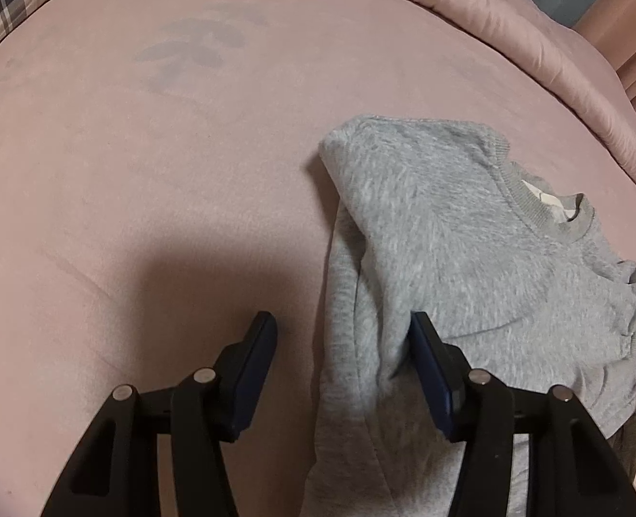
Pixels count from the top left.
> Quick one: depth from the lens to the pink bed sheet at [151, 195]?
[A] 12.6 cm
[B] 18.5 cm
A
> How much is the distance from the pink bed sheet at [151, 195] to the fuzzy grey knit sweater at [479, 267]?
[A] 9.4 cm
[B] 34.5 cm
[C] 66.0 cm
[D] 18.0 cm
D
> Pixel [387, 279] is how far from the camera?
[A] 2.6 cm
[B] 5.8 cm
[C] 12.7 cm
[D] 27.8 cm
C
